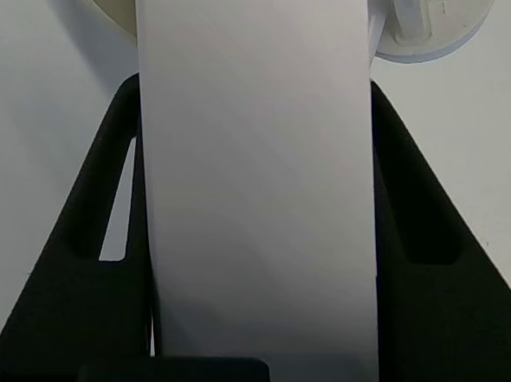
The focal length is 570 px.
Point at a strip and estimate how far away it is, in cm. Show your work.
Position in the image: (254, 13)
Opposite edges: (141, 107), (369, 98)
Apparent size = √((369 - 141)² + (107 - 98)²) = 228 px
Real size ≈ 3.2 cm
Distance = focal length × real size / apparent size = 570 × 3.2 / 228 = 8.0 cm
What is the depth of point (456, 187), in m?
0.238
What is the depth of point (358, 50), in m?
0.080
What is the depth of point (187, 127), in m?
0.081
